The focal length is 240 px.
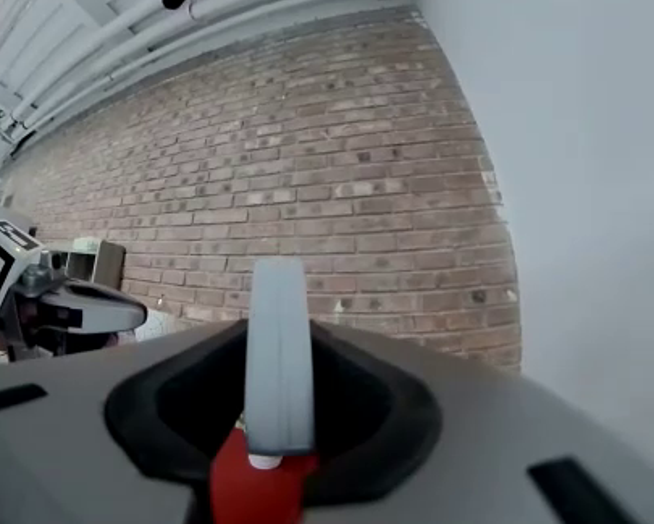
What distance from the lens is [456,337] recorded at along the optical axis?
0.692 metres

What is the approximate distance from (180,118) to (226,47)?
0.569 metres

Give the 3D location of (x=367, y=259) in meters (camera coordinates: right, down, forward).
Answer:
(0.121, -0.006, 0.749)

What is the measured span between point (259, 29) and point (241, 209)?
44.62 inches

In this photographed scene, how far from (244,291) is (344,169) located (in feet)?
1.761

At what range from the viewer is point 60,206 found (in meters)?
1.022

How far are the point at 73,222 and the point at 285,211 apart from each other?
138.0cm

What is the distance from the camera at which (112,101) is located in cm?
110.2

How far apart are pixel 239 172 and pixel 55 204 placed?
1.580 m

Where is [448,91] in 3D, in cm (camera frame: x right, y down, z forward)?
(50.4, -61.8, 76.9)

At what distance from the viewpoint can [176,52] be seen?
3.229 feet

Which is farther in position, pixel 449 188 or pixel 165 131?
pixel 165 131

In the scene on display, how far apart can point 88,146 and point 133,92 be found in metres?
0.527

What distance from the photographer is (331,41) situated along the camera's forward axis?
34.45 inches

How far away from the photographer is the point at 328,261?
30.09 inches

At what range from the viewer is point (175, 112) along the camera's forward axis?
3.134ft

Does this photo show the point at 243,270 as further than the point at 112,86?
No

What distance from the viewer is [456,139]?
748 mm

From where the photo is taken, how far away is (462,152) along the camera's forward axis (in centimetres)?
74.0

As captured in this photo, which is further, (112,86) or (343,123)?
(112,86)

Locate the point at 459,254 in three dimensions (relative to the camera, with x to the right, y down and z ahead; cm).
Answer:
(39.4, -0.9, 71.4)
